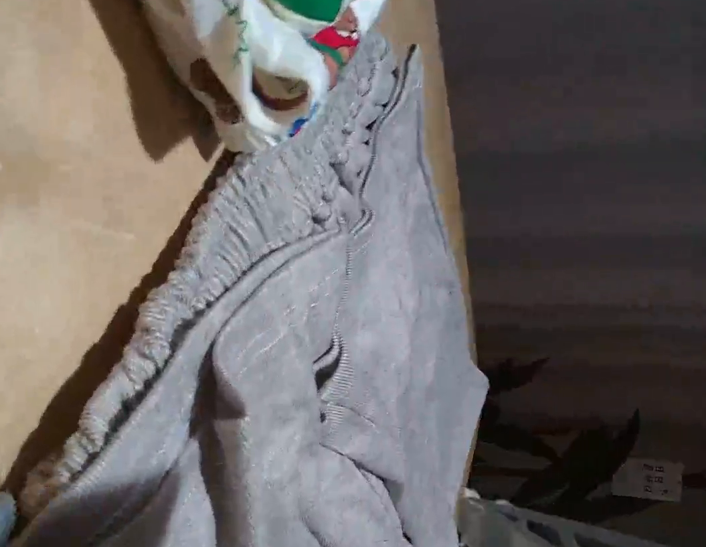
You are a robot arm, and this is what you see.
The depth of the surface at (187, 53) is 18.0 centimetres.
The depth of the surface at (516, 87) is 107.4 centimetres.
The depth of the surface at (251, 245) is 21.7 centimetres.
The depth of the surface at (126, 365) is 15.9 centimetres.
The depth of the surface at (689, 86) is 100.4 centimetres.
